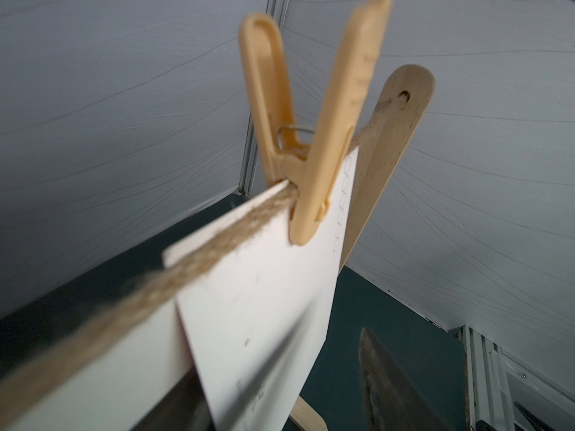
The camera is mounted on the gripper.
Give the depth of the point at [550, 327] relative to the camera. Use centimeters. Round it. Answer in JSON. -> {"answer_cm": 50}
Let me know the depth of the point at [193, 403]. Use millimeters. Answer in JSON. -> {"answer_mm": 64}
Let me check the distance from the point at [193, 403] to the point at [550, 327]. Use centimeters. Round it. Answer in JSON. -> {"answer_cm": 76}
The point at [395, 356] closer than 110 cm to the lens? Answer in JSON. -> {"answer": true}
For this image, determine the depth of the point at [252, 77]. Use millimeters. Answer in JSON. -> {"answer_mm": 65}
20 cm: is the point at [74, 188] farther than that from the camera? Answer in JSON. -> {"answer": true}
